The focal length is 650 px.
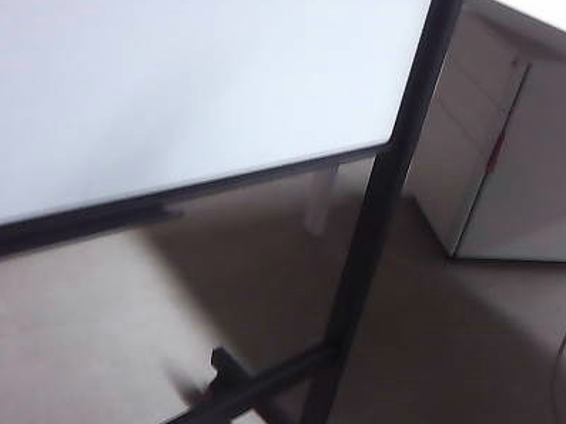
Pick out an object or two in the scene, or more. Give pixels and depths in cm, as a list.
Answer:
- white cabinet (519,154): 161.6 cm

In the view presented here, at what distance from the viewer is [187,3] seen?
0.502 metres

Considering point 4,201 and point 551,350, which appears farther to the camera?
point 551,350

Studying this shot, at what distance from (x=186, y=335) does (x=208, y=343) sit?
5.5 cm

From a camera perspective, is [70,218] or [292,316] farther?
[292,316]

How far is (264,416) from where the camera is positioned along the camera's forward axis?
116.2 cm

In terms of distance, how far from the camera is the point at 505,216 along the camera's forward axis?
68.36 inches

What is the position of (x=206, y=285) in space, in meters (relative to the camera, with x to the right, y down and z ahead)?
(-0.187, 0.179, 1.577)

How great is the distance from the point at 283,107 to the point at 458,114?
122.4 centimetres

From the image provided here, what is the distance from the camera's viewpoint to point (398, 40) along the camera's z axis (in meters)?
0.688

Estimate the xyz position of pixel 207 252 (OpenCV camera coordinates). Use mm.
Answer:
(-197, 107, 1694)

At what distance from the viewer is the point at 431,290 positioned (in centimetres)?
168.1

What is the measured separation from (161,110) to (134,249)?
1165 mm

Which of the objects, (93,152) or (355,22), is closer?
(93,152)

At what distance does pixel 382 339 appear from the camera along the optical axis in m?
1.485

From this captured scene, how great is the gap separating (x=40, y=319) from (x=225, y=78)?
3.340 feet

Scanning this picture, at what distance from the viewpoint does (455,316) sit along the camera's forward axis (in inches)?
63.06

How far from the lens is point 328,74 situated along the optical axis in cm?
64.3
